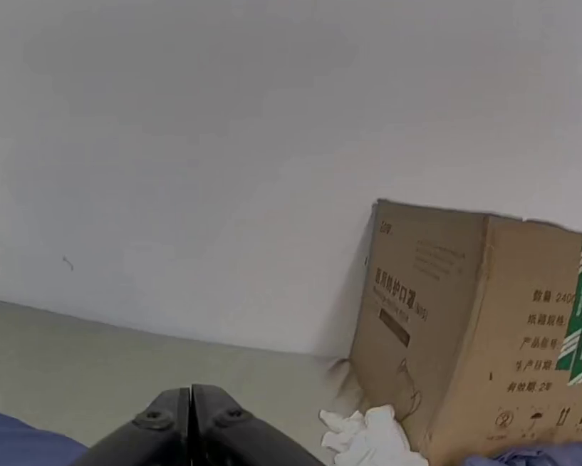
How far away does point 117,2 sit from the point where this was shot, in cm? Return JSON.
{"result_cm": 106.5}
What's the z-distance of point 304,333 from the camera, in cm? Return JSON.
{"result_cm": 123.8}
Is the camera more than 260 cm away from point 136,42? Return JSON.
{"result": false}
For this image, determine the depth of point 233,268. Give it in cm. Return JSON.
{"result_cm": 119.3}
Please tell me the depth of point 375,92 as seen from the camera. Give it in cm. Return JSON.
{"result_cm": 118.1}
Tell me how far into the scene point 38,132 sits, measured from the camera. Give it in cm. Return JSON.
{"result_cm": 108.2}
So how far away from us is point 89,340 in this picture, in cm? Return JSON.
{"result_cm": 99.6}
